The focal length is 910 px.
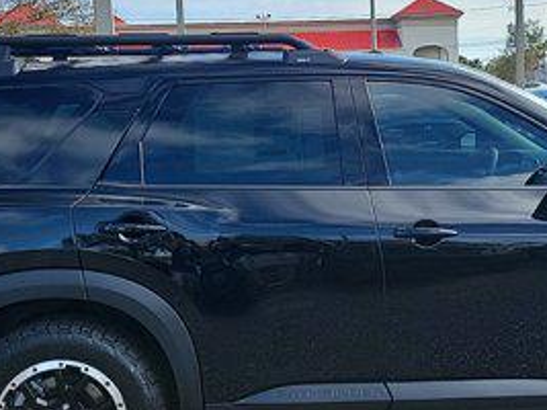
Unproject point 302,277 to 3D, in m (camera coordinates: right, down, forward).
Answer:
(0.11, 0.27, 3.44)

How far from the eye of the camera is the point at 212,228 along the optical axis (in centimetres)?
346

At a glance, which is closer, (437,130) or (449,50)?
(437,130)

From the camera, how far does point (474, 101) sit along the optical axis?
3617mm

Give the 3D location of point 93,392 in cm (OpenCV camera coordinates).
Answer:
(-67, 70, 351)

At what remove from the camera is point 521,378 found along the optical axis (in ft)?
11.4

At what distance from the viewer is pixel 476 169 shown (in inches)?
139

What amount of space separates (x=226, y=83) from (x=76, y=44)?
0.61 m

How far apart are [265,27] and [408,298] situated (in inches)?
1783

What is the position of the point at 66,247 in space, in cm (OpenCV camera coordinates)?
(-76, 16, 348)

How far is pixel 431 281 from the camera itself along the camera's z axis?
342cm

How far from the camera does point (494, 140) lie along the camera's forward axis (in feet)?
11.7

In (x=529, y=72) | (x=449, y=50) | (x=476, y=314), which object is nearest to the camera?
(x=476, y=314)

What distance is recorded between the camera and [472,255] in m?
3.41

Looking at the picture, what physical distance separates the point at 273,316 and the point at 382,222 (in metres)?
0.54

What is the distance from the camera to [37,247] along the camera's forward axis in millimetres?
3480

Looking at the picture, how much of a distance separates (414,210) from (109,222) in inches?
45.1

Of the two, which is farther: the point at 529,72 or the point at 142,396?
the point at 529,72

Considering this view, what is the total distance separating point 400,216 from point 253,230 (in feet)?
1.83

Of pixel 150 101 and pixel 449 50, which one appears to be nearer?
pixel 150 101

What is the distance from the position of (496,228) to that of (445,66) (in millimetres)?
729

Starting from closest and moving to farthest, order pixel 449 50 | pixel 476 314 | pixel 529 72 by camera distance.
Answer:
pixel 476 314, pixel 449 50, pixel 529 72

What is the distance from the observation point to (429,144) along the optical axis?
358 centimetres
